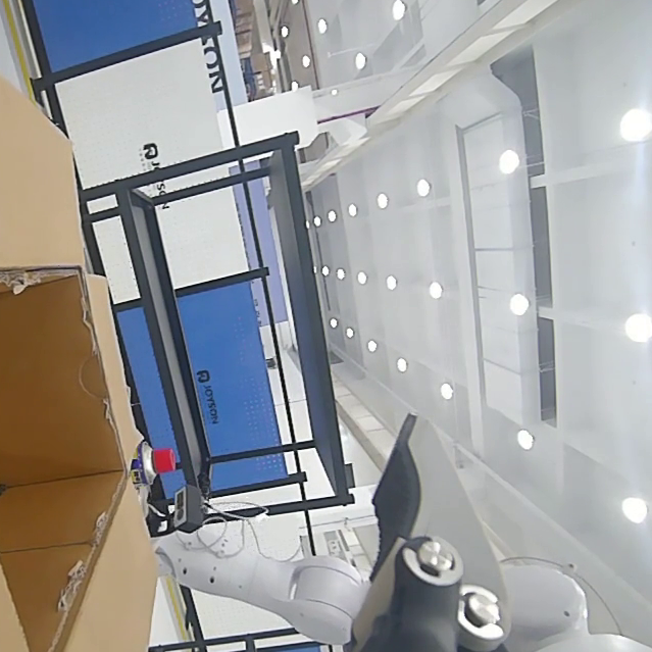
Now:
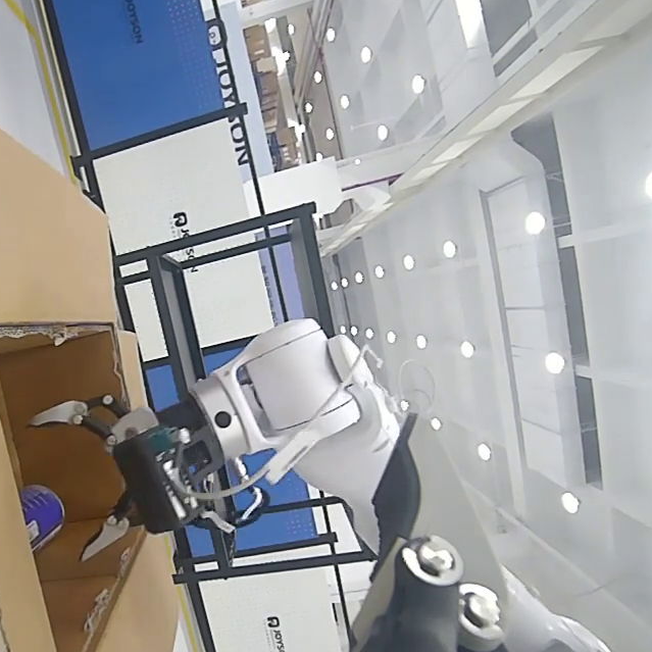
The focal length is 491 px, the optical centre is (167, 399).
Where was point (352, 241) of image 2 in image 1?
[326, 177]
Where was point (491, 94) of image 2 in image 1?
[472, 23]
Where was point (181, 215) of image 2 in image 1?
[151, 146]
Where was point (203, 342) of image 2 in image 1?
[176, 283]
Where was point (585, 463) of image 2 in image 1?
[541, 402]
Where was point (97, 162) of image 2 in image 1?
[60, 86]
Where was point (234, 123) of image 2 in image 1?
[207, 46]
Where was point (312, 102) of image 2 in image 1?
[289, 25]
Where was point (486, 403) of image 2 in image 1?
[451, 345]
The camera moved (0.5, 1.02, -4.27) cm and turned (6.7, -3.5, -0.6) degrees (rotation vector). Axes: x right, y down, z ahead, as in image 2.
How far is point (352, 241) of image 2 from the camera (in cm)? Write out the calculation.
Match in image 1: (326, 177)
Lens distortion: small
Corrected for the turn = (326, 177) rotated by (-6.7, 3.5, 0.6) degrees = (354, 241)
Disparity in x = 354 − 352 = 2 px, too small to triangulate
Depth ≈ 666.3 cm
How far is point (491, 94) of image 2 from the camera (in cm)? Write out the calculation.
Match in image 1: (472, 23)
Lens distortion: too large to triangulate
Depth ≈ 397.2 cm
